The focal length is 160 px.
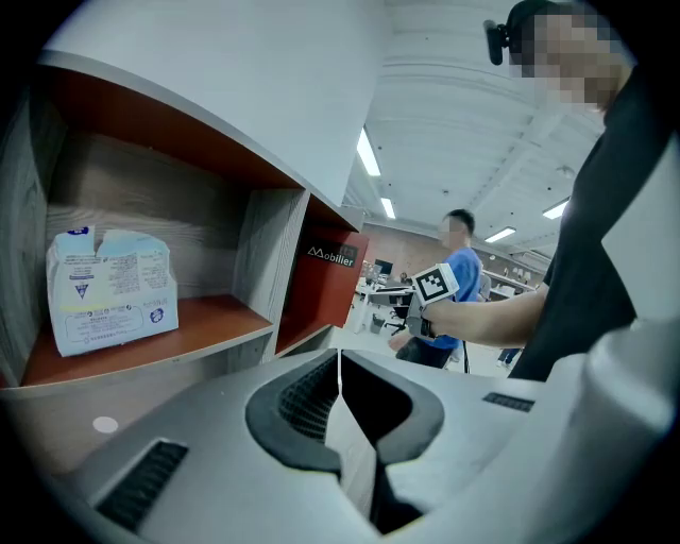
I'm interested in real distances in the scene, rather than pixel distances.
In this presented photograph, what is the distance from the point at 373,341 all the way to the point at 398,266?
259.3 cm

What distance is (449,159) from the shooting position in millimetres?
1733

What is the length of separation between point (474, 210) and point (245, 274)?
3687 millimetres

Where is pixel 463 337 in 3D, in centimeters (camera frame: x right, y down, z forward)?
(26.9, 14.4, 28.6)

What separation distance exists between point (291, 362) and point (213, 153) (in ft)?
0.735

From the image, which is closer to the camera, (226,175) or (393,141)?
(226,175)

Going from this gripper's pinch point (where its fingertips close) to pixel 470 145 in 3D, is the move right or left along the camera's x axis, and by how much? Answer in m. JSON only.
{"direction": "right", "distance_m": 1.559}

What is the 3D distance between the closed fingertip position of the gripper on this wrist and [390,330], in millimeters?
3450

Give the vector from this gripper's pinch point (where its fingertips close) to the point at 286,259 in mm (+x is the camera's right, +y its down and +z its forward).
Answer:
(-85, -70, 110)

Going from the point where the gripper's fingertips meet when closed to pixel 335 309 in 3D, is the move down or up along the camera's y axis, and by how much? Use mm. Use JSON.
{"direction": "down", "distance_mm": 52}

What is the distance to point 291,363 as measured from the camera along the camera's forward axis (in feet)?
0.274

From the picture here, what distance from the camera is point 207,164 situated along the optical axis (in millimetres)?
156

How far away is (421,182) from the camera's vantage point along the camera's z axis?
2564 millimetres

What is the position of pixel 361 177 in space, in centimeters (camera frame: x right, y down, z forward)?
(44.8, -197.2, 308.8)

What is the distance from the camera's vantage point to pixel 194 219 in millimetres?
189

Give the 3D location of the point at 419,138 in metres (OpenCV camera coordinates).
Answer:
(1.002, -1.696, 1.579)

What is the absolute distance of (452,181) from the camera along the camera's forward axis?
217.7 cm

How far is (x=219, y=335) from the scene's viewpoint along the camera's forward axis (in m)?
0.161

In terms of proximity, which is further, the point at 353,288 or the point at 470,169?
the point at 470,169

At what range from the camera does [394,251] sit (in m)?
4.537

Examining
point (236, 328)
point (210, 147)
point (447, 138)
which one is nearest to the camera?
point (210, 147)

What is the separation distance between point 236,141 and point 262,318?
23.3cm

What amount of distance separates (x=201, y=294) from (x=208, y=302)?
2.6cm

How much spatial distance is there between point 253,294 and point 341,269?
237 mm

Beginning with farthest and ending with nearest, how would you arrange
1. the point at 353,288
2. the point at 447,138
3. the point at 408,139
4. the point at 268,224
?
the point at 408,139
the point at 447,138
the point at 353,288
the point at 268,224

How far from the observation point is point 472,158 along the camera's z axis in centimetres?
151.1

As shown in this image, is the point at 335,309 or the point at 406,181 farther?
the point at 406,181
